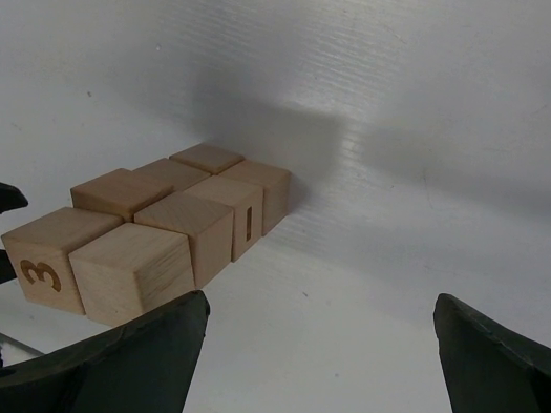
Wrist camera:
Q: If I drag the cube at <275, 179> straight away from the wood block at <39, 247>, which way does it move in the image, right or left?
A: Right.
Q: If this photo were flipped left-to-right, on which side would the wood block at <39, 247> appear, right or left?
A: Right.
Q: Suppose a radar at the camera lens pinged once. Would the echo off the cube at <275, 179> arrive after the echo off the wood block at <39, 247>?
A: Yes.
